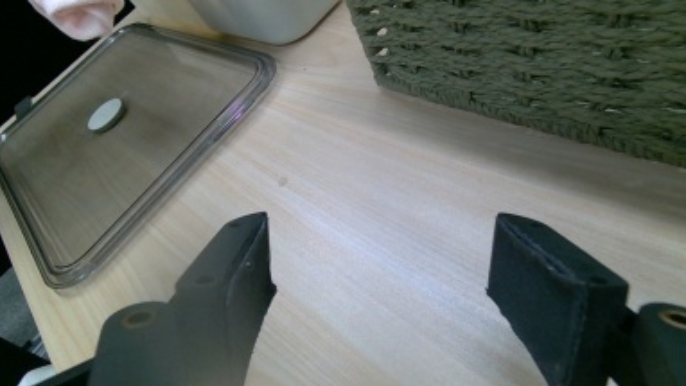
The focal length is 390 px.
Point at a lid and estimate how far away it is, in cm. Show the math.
Pixel: (140, 110)
Edges: (24, 228), (203, 40)
Size in pixels = sqrt((203 - 24)^2 + (228 - 40)^2) = 260 px
Actual size ≈ 20.5 cm
Depth = focal length * actual size / size in pixels = 390 * 20.5 / 260 = 30.8 cm
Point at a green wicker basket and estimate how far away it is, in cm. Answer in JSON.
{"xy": [602, 72], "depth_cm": 13.0}
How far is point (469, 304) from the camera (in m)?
0.14
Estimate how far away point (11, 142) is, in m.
0.39
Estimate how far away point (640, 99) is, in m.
0.13
